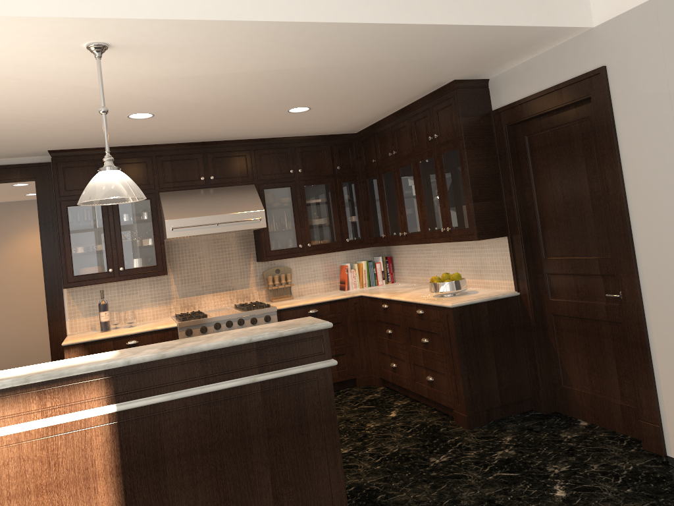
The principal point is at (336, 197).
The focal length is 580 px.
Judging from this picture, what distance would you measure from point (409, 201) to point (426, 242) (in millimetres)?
442

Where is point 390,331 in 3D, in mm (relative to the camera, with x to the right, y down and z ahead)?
(492, 1219, 5328)

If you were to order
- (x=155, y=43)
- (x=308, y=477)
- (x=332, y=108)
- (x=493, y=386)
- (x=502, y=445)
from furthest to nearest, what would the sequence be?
(x=332, y=108)
(x=493, y=386)
(x=502, y=445)
(x=155, y=43)
(x=308, y=477)

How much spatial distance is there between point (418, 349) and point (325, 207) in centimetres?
192

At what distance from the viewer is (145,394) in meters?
2.55

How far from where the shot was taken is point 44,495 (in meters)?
2.38

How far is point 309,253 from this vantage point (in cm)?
603

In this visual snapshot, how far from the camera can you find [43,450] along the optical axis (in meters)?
2.40

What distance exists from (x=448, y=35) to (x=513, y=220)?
1702mm

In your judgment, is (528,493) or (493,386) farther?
(493,386)

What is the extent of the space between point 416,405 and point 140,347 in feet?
9.44

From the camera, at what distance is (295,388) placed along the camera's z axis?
2792 millimetres

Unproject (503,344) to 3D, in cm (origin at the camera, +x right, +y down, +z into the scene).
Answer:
(126, 111, 442)

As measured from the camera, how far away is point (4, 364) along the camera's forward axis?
8.26 meters

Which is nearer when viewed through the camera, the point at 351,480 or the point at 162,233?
the point at 351,480

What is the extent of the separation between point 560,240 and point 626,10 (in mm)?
1610

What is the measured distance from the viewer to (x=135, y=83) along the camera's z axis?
11.8ft

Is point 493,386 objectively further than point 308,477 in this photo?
Yes

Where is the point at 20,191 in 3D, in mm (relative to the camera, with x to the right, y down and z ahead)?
(-4134, -87, 7596)

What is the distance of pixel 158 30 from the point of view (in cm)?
280

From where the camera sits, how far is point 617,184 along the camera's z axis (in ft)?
11.5

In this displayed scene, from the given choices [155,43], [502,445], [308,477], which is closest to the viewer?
[308,477]

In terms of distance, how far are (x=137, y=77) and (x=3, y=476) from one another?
2.16m
